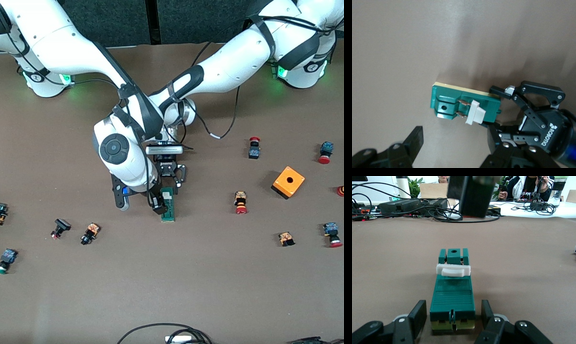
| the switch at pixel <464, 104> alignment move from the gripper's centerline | 1.0 cm right, 2.2 cm up |
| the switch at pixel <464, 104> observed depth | 21.4 cm |
